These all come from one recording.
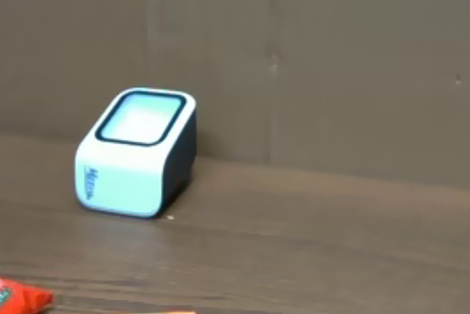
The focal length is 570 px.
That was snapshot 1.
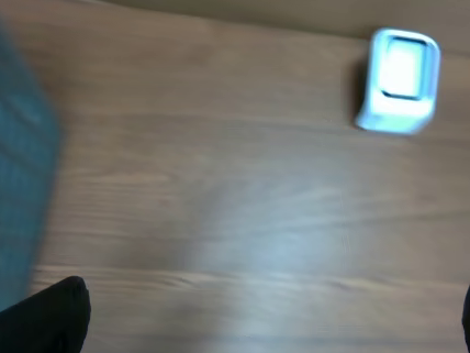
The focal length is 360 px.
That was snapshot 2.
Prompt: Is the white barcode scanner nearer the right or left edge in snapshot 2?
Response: Right

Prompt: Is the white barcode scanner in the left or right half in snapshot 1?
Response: Left

